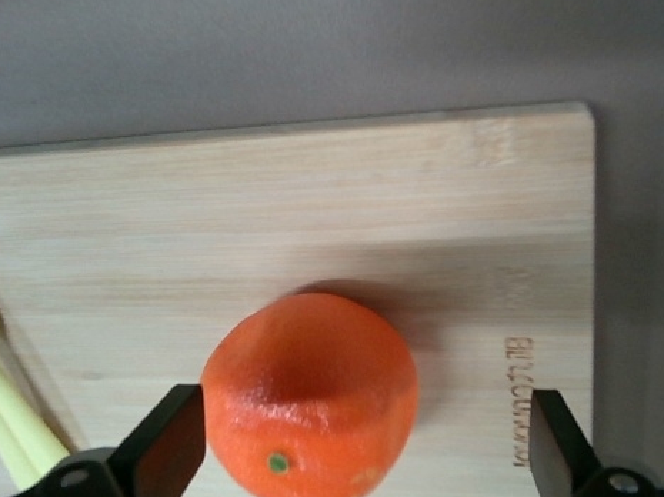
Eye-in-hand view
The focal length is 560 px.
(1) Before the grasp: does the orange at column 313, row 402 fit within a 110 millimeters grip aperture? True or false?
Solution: True
